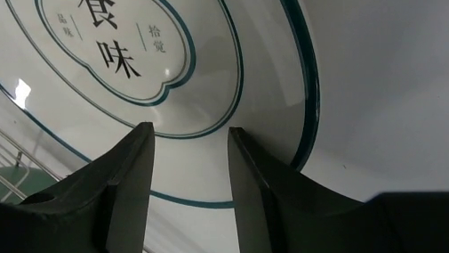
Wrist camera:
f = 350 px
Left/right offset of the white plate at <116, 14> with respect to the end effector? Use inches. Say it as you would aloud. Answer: One inch to the left
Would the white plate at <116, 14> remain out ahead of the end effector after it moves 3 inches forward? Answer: No
